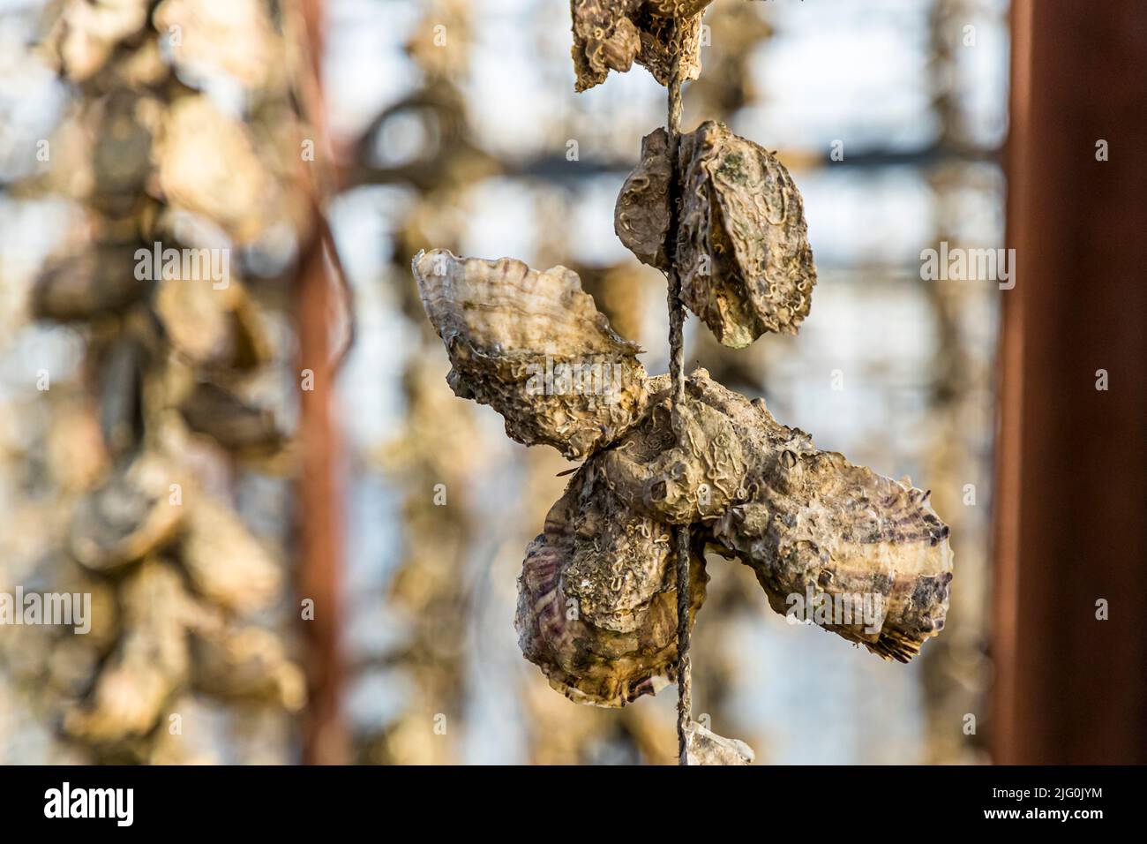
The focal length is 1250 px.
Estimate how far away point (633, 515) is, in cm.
40.4
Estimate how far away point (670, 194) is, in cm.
39.8
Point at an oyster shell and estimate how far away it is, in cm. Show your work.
Location: (775, 518)
Opposite edges: (612, 446), (947, 594)
Span in the image = sqrt((947 - 612)^2 + (594 - 446)^2) = 366 px
True span: about 11.6 cm
Depth = focal length * true span / span in the image = 1250 * 11.6 / 366 = 39.6 cm
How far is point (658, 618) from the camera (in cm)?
41.6
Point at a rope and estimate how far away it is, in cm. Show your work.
Location: (677, 419)
Opposite edges: (677, 23), (683, 764)
Span in the image = sqrt((683 - 677)^2 + (764 - 23)^2) = 741 px
True span: about 24.2 cm
Depth = focal length * true span / span in the image = 1250 * 24.2 / 741 = 40.8 cm
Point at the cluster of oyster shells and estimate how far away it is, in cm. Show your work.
Location: (670, 485)
Opposite edges: (413, 264), (918, 650)
Span in the image = sqrt((918 - 413)^2 + (650 - 264)^2) = 636 px
True span: about 20.2 cm
Depth = focal length * true span / span in the image = 1250 * 20.2 / 636 = 39.7 cm
